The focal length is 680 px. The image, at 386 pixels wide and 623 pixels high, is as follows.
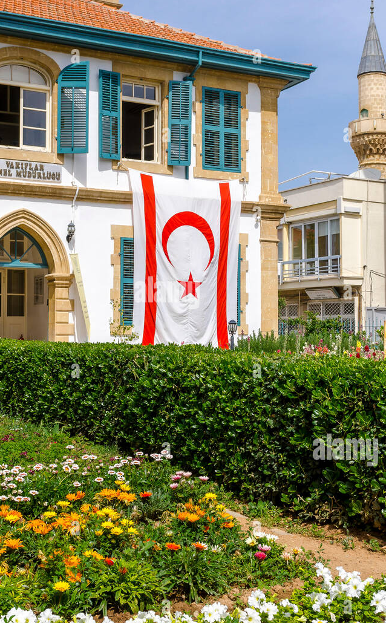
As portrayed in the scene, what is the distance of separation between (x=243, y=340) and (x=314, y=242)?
26004 millimetres

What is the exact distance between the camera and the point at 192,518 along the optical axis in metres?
4.59

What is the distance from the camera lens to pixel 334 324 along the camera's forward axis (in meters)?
33.9

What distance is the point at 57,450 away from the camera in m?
7.18

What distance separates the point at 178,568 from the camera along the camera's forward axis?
4.16 metres

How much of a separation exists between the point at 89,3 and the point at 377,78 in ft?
105

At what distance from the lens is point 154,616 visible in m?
3.41

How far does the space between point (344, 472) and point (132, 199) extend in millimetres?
10117

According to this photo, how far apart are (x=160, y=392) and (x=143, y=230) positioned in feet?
22.5

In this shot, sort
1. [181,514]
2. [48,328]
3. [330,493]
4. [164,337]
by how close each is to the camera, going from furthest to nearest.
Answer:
[48,328] > [164,337] > [330,493] > [181,514]

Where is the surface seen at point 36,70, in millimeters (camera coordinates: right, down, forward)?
(-3351, -5163, 14545)

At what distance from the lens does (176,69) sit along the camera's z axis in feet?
51.7

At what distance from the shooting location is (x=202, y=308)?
569 inches

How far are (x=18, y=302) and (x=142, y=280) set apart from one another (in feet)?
20.0

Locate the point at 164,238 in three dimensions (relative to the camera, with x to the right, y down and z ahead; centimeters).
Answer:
(-58, -149, 1392)

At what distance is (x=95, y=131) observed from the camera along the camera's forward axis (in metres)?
14.8

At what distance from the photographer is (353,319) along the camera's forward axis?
115 ft

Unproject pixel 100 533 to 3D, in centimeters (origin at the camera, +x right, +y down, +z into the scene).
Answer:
(-58, 141, 428)

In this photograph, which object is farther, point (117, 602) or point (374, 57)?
point (374, 57)

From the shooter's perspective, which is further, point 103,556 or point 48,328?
point 48,328

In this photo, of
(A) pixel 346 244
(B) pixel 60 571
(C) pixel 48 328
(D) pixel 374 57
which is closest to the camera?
(B) pixel 60 571

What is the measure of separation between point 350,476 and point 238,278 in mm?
11351
